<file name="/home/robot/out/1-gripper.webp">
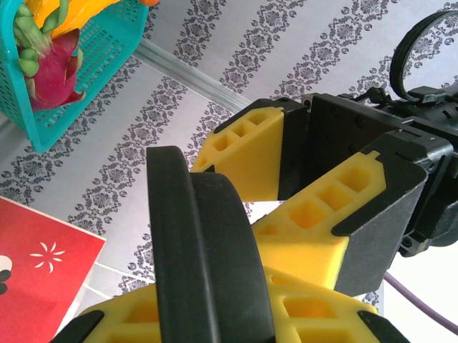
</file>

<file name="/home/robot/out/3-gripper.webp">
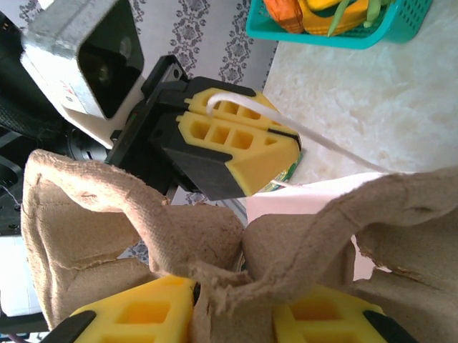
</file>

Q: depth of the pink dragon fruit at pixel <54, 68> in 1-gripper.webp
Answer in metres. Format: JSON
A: {"estimate_m": 0.357}
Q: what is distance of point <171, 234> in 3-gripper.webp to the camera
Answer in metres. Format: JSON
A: {"estimate_m": 0.067}
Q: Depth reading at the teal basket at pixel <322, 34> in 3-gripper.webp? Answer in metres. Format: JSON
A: {"estimate_m": 0.432}
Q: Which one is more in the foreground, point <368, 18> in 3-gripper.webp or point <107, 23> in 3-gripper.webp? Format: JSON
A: {"estimate": "point <107, 23> in 3-gripper.webp"}
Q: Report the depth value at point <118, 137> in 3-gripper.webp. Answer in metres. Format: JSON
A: {"estimate_m": 0.157}
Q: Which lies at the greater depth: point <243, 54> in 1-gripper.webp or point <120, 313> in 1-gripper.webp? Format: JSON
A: {"estimate": "point <243, 54> in 1-gripper.webp"}
